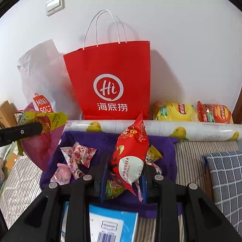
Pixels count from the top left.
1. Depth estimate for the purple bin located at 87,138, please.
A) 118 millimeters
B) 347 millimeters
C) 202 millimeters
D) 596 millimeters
B) 347 millimeters
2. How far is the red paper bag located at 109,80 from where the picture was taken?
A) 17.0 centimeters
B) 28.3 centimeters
B) 28.3 centimeters
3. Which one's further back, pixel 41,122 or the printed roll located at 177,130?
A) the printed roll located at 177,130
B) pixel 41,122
A) the printed roll located at 177,130
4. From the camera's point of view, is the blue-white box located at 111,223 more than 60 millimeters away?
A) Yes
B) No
A) Yes
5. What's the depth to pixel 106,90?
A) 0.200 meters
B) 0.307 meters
B) 0.307 meters
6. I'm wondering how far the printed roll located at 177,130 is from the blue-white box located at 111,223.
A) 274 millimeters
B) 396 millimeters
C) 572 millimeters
A) 274 millimeters
